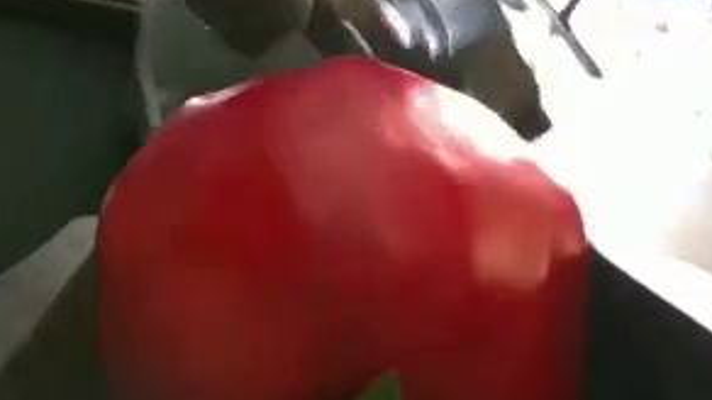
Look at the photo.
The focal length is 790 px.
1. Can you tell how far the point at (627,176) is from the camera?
The depth is 254.5 centimeters.
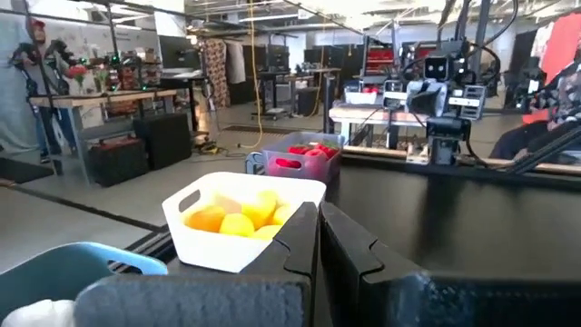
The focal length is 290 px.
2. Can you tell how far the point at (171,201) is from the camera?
The depth is 39.0 centimeters.
